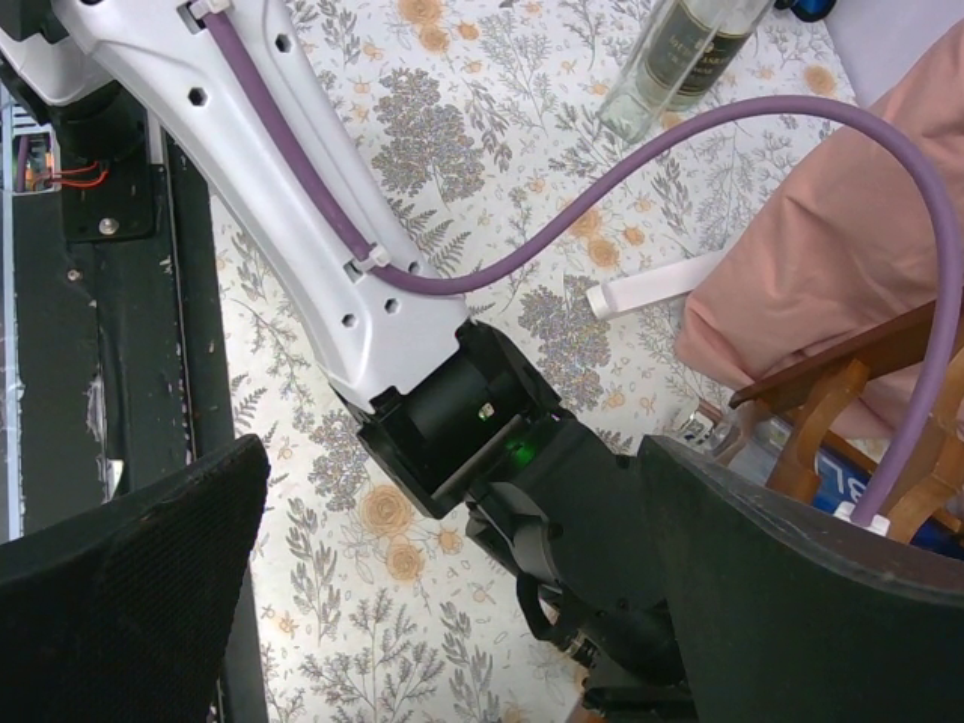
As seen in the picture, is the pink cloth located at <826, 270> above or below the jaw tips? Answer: The pink cloth located at <826, 270> appears above the jaw tips in the picture.
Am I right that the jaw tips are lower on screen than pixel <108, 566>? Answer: No.
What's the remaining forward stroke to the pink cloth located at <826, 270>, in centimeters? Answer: Approximately 26.0 centimeters.
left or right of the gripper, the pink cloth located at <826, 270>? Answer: The answer is right.
